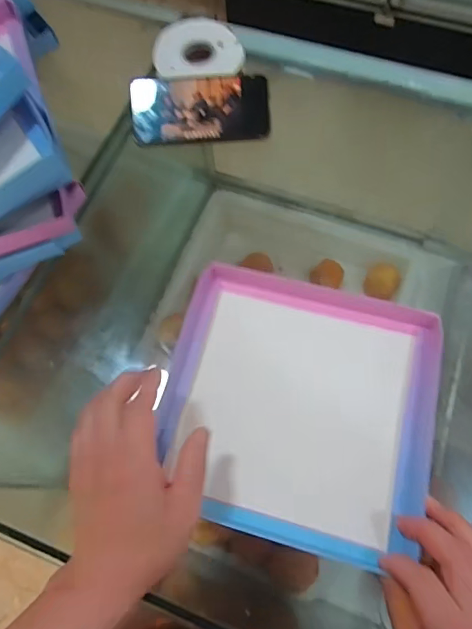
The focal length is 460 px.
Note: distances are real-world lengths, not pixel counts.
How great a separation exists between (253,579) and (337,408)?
314 millimetres

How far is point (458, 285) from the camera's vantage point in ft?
2.609

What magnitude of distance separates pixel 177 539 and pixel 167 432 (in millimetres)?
111

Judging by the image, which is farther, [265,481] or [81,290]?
[81,290]

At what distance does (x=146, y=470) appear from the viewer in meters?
0.312

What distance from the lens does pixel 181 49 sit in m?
0.565

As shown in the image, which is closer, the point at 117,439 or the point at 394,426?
the point at 117,439

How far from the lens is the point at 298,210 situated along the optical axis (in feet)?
3.001

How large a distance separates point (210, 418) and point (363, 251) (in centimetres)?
56.7

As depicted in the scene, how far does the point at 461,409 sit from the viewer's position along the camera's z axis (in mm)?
763

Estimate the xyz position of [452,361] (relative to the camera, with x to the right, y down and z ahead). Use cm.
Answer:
(36.7, 7.9, 78.7)

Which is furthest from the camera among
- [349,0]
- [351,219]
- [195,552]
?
[349,0]

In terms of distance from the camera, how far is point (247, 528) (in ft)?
1.262

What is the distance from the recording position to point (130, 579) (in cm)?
29.7

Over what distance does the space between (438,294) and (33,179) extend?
67.3 cm

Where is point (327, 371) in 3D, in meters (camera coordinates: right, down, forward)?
(0.084, 0.052, 0.427)

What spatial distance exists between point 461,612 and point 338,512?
0.355 ft

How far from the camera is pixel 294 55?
0.600m

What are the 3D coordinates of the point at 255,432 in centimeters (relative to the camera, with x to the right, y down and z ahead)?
(1.7, 10.6, 41.8)

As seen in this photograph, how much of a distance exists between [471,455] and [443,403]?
0.291 feet

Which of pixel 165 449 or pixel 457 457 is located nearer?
pixel 165 449

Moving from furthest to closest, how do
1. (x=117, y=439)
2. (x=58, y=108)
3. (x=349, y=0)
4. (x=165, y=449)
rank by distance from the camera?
(x=349, y=0) → (x=58, y=108) → (x=165, y=449) → (x=117, y=439)

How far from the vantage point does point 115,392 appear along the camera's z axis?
0.342 metres
